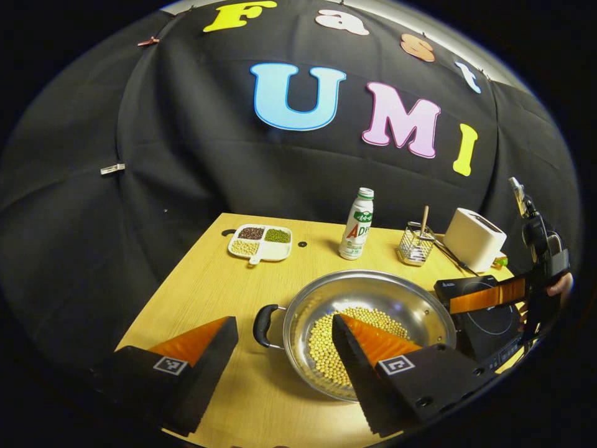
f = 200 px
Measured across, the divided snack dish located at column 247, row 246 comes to 16.4 cm.
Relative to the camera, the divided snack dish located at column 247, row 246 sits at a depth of 50.0 cm.
